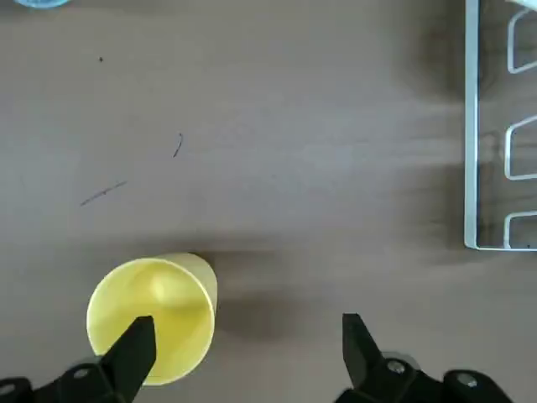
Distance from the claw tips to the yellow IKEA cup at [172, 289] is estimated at 122 mm.
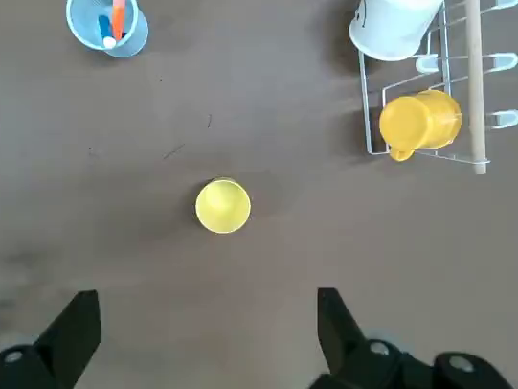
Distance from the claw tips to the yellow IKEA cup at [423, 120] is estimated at 366 mm.
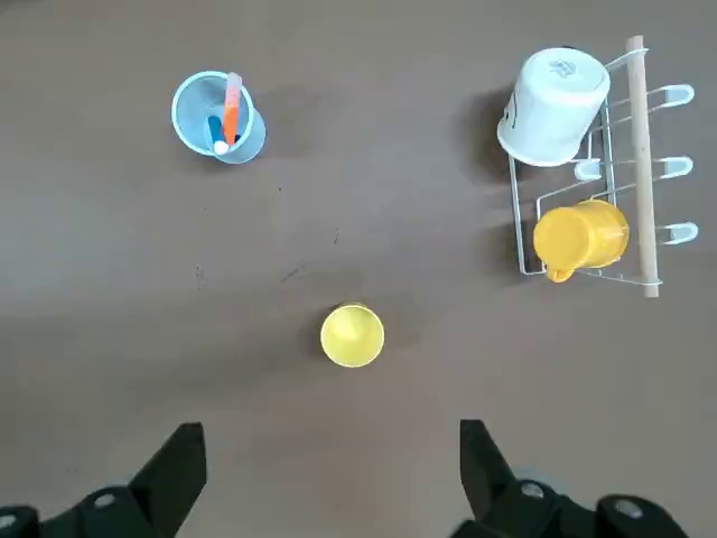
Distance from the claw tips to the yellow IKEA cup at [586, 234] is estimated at 366 mm.
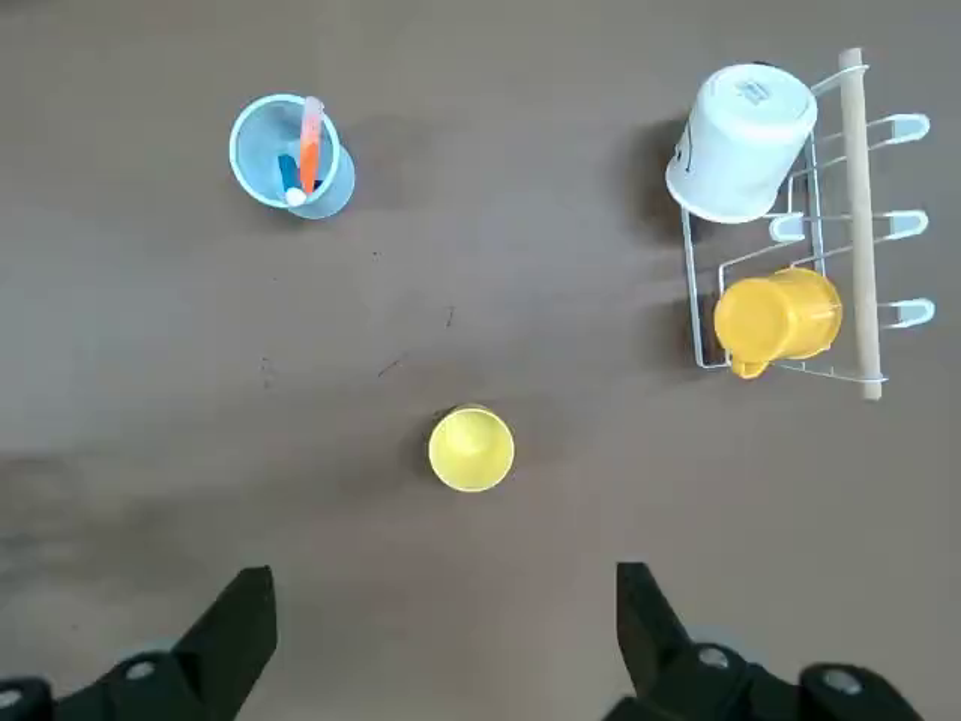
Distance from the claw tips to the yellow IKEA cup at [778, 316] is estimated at 367 mm.
